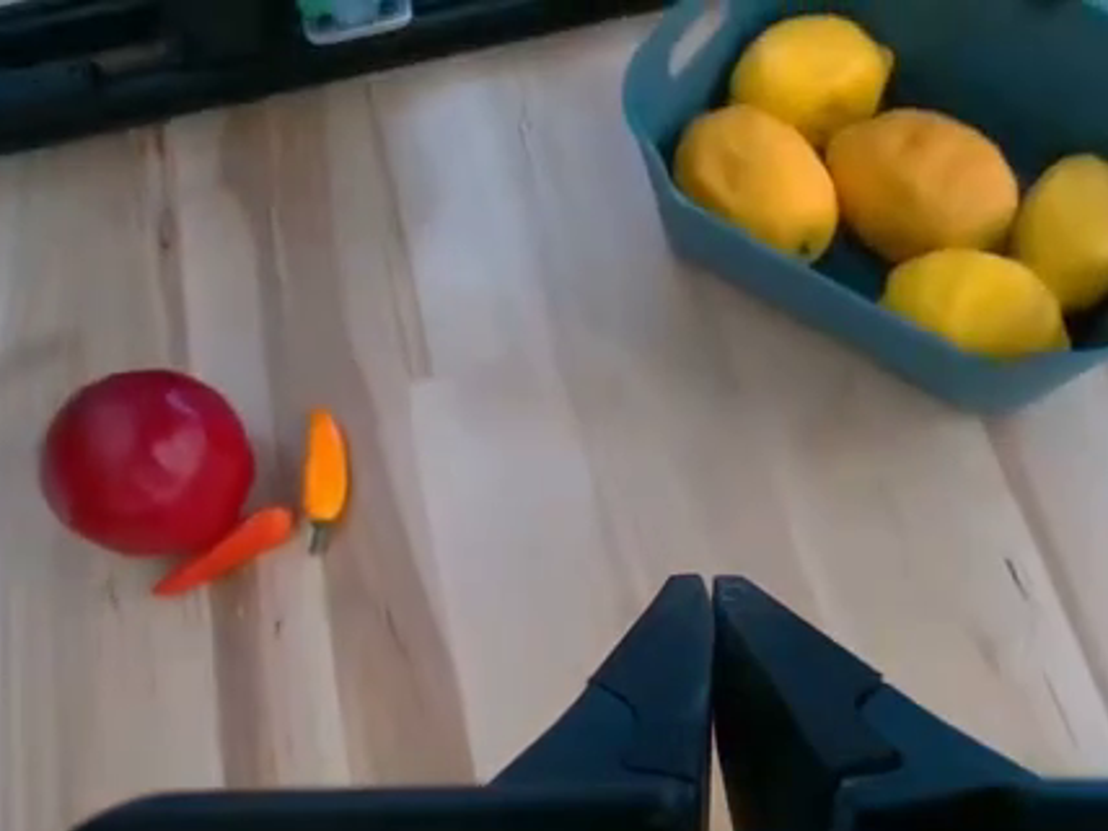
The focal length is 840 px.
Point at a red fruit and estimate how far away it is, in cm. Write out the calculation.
Pixel: (146, 454)
Endpoints: (147, 371), (147, 555)
Size in pixels = 555 - 371 = 184 px
True size ≈ 6.5 cm
Distance = focal length × true size / size in pixels = 840 × 6.5 / 184 = 29.7 cm
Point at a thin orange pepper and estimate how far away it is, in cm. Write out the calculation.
Pixel: (260, 531)
Endpoints: (154, 592), (292, 515)
Size in pixels = √((292 - 154)² + (592 - 515)²) = 158 px
True size ≈ 5.9 cm
Distance = focal length × true size / size in pixels = 840 × 5.9 / 158 = 31.4 cm
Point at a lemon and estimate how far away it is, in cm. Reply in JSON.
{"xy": [1078, 231], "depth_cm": 31.2}
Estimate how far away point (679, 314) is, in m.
0.358
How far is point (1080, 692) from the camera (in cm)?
29.8
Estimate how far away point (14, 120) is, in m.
0.385
